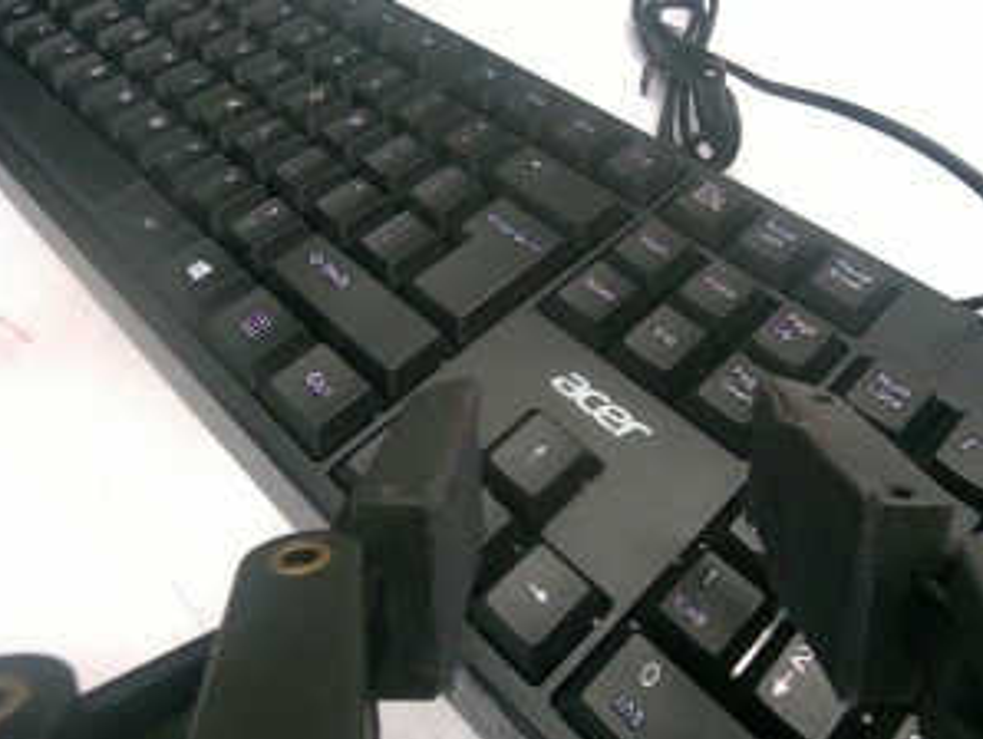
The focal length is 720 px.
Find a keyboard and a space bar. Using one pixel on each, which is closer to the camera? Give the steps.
Keyboard: at (371, 219), depth ≈ 17.4 cm
Space bar: at (61, 143), depth ≈ 19.8 cm
Depths: 17.4 < 19.8
Answer: keyboard
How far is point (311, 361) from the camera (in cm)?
14.9
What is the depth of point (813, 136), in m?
0.225
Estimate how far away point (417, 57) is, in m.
0.213
